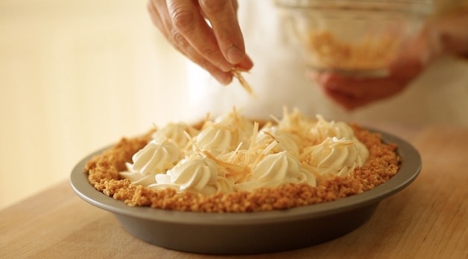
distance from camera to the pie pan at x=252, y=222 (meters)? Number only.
0.570
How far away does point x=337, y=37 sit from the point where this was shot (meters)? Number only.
0.912
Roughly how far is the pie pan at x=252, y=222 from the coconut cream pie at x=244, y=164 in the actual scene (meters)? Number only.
0.096
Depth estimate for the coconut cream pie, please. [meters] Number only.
0.660
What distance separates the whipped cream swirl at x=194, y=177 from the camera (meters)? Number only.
0.621
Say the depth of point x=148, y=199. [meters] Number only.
0.603
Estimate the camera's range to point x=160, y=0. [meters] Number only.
0.710
